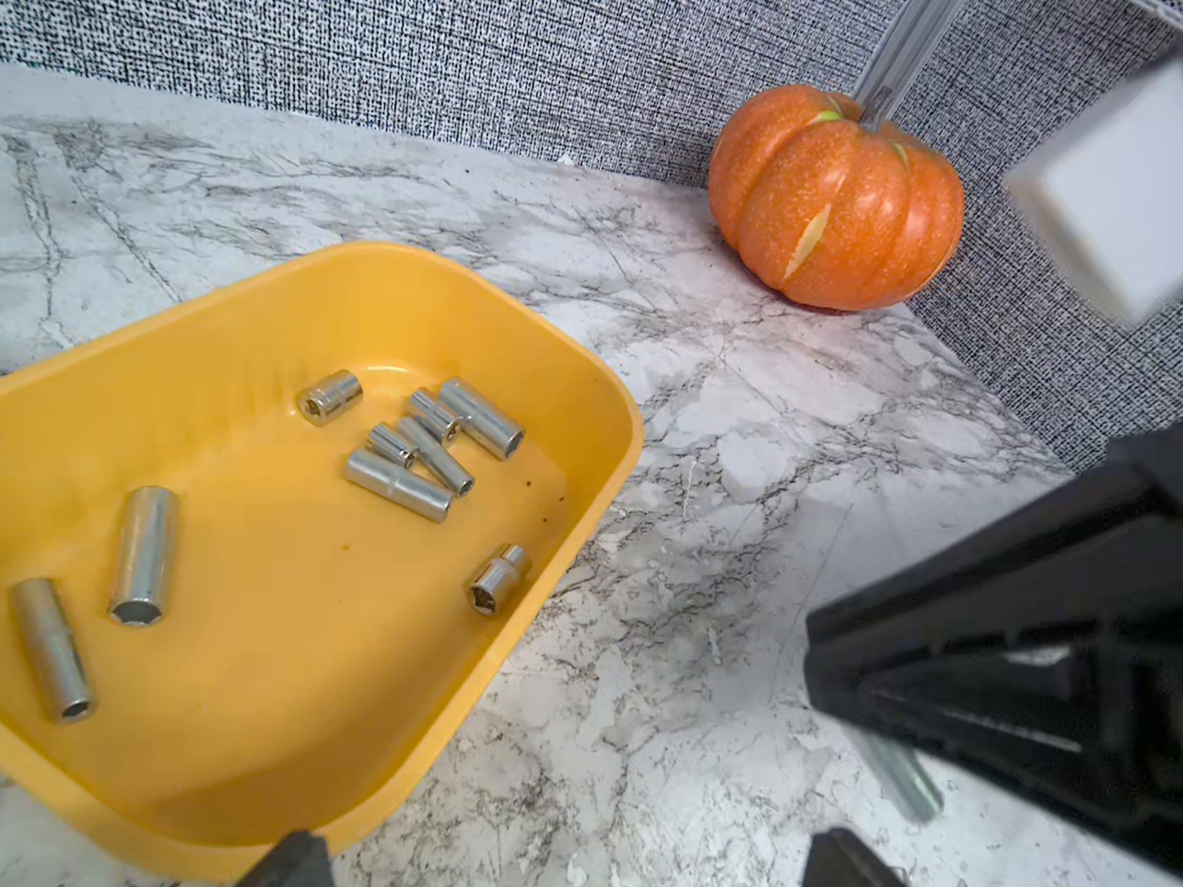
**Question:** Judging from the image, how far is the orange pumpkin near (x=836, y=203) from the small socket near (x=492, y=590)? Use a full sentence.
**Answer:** distance from the orange pumpkin near (x=836, y=203) to the small socket near (x=492, y=590) is roughly 40 cm

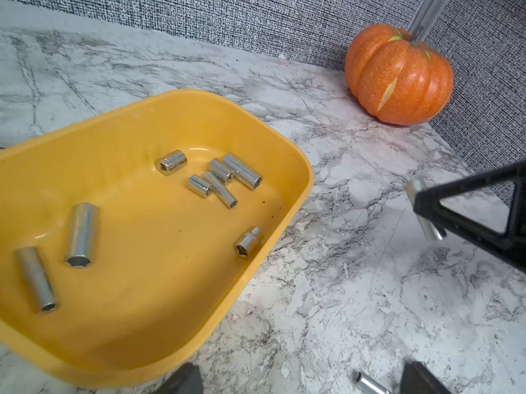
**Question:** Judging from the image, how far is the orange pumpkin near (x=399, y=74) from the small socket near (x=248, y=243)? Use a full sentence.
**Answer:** distance from the orange pumpkin near (x=399, y=74) to the small socket near (x=248, y=243) is roughly 40 cm

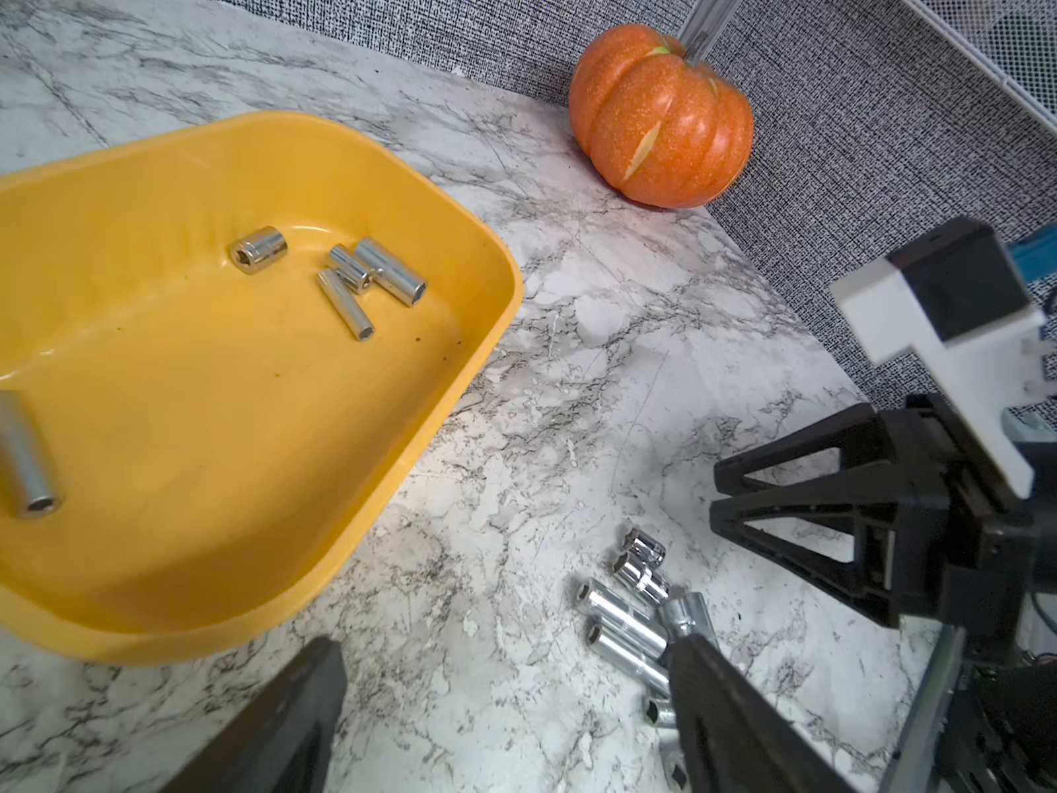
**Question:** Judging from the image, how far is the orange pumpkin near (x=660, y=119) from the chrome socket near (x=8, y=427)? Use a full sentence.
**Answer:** distance from the orange pumpkin near (x=660, y=119) to the chrome socket near (x=8, y=427) is roughly 51 cm

